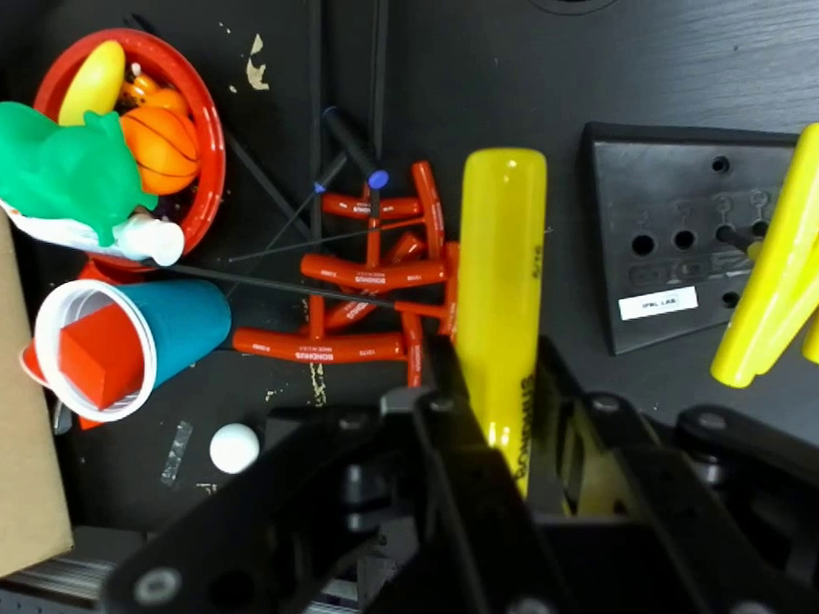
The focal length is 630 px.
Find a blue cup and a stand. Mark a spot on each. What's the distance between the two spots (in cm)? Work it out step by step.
Blue cup: at (184, 323), depth ≈ 45.5 cm
Stand: at (622, 272), depth ≈ 36.3 cm
Difference in the image plane ≈ 28.3 cm
Depth difference = 45.5 − 36.3 = 9.2 cm
Straight-line distance = √(difference in the image plane² + depth difference²) = √(28.3² + 9.2²) = 29.8 cm
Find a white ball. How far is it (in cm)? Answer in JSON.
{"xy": [235, 449], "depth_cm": 50.8}
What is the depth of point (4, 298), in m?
0.540
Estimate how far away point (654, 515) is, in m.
0.089
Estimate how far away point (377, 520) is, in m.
0.123
